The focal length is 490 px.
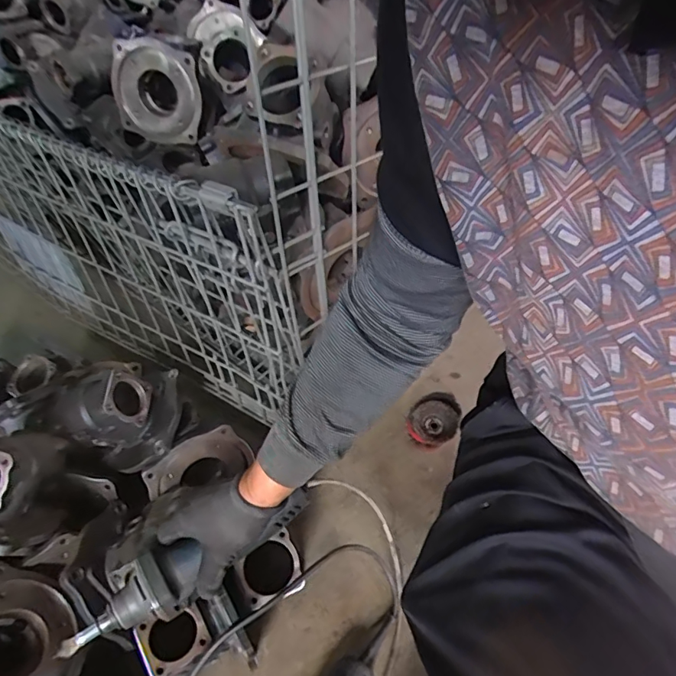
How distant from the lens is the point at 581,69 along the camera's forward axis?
7.29 inches

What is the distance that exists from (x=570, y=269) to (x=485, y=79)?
0.091 meters

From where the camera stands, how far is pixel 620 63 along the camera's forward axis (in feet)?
0.562

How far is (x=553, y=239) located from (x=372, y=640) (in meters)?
0.614

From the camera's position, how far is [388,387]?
0.455 meters

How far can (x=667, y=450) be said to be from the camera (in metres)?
0.225

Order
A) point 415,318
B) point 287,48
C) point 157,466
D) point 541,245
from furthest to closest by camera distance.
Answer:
1. point 157,466
2. point 287,48
3. point 415,318
4. point 541,245

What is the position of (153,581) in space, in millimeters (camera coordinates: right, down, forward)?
(-192, 253, 510)

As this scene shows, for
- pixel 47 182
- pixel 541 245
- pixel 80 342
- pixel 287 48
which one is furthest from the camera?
pixel 80 342

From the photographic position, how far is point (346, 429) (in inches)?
18.53

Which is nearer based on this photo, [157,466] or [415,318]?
[415,318]

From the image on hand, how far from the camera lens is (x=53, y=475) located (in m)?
0.664

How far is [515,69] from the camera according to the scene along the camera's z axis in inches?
7.76

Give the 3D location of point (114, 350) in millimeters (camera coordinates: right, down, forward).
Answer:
(-439, 25, 966)

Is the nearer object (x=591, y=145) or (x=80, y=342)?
(x=591, y=145)

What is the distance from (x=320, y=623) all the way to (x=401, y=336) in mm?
464

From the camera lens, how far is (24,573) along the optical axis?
57.5 cm

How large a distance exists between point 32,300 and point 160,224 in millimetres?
686

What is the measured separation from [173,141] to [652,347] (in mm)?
769

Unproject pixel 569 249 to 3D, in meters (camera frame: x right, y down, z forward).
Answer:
(0.104, -0.040, 0.221)

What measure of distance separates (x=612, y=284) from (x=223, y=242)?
41.7 centimetres

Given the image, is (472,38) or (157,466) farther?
(157,466)

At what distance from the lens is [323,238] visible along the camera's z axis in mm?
559
